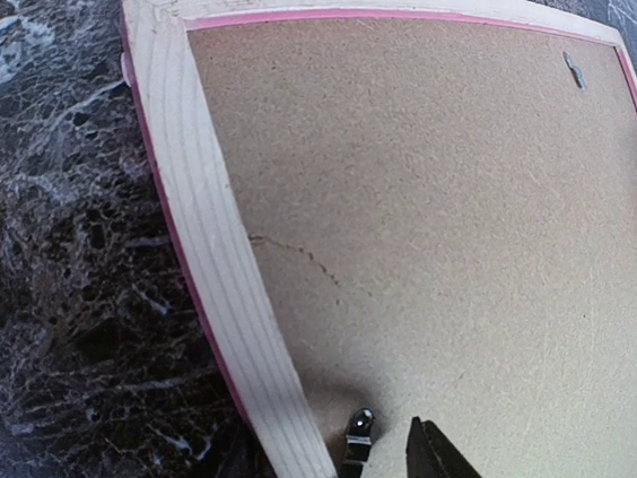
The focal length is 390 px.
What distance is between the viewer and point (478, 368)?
5.06 inches

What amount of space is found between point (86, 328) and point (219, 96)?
7.0 cm

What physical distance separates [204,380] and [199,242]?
3.6 centimetres

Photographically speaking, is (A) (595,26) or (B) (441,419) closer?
(B) (441,419)

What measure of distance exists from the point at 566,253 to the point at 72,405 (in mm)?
199

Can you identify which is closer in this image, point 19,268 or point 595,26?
point 19,268

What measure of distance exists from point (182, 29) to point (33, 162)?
0.174 ft

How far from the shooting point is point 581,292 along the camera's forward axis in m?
0.161

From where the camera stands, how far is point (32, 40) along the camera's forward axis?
7.7 centimetres

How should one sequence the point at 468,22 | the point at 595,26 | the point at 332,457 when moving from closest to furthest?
the point at 332,457 < the point at 468,22 < the point at 595,26

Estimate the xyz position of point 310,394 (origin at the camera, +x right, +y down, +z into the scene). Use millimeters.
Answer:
(-2, 43, 102)

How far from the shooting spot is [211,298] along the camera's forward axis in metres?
0.089

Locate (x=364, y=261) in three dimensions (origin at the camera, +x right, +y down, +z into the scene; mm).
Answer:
(13, 7, 114)

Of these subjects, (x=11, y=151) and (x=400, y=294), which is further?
(x=400, y=294)

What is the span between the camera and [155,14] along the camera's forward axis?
0.088 metres

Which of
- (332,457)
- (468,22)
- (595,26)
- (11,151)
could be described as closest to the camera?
(11,151)

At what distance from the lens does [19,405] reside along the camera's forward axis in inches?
2.83

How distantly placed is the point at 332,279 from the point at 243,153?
1.68 inches

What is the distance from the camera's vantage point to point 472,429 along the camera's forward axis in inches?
4.96

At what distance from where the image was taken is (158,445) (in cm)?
8.7

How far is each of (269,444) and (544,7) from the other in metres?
0.260

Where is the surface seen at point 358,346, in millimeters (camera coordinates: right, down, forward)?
(12, 31, 110)

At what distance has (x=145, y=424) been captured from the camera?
8.6 cm
